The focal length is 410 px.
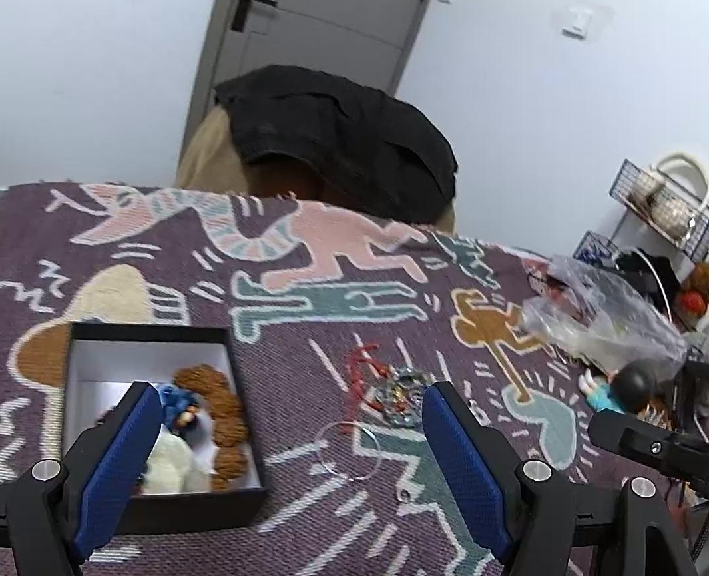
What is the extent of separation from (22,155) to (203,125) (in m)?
1.25

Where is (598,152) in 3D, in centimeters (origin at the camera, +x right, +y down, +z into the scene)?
(68.4, -35.4, 93.6)

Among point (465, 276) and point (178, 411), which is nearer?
point (178, 411)

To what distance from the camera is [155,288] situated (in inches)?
13.26

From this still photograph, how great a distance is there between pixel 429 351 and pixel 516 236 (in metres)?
0.93

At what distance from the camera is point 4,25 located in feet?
2.80

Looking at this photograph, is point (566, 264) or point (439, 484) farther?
point (566, 264)

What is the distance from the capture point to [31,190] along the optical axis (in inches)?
13.38

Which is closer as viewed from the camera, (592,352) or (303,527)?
(303,527)

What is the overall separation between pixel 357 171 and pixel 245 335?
0.47 metres

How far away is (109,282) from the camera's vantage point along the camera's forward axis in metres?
0.32

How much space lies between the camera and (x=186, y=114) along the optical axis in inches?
57.55

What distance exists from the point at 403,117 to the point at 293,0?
1028 mm

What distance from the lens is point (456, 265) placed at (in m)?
0.60

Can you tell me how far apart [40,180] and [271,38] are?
1.16 metres

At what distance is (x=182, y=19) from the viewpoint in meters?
1.20

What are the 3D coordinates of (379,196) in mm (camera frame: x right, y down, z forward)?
(47, -162, 716)

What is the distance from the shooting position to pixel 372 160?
2.354 feet

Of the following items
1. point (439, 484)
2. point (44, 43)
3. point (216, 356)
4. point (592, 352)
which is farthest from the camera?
point (44, 43)

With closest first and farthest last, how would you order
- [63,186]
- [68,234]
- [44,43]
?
[68,234] < [63,186] < [44,43]

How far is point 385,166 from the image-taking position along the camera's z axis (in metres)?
0.72

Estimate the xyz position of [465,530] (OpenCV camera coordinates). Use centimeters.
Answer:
(8.9, 17.8, 26.0)

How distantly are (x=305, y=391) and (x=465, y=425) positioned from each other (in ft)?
0.77
